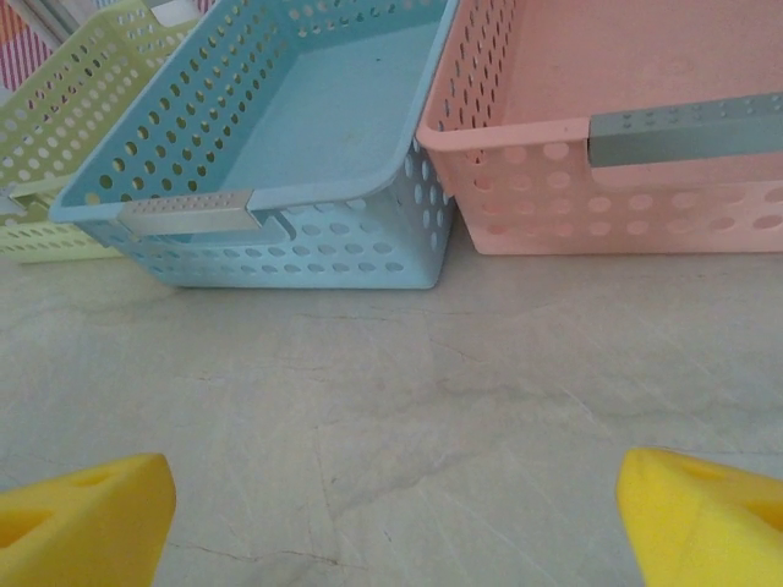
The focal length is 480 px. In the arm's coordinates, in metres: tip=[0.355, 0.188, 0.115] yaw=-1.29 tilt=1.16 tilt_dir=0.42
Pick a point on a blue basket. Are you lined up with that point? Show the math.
Blue basket: at (306, 133)
Where the gripper would land if it went straight down: (485, 566)
Error right in the image ≈ -0.094 m
Error up in the image ≈ 0.296 m
Image right, in the arm's axes = (cos(yaw), sin(yaw)) = (cos(-1.29), sin(-1.29)) = (0.277, -0.961)
Image up, in the arm's axes = (-sin(yaw), cos(yaw)) = (0.961, 0.277)
Move = error right × image right + error up × image up = -0.094 × (0.277, -0.961) + 0.296 × (0.961, 0.277) = (0.258, 0.172) m
Goal = tip + move = (0.355, 0.188) + (0.258, 0.172) = (0.613, 0.360) m
Distance to move = √(0.258² + 0.172²) = 0.310 m
Lined up (within 0.02 m)? 0.310 ≥ 0.02, so no
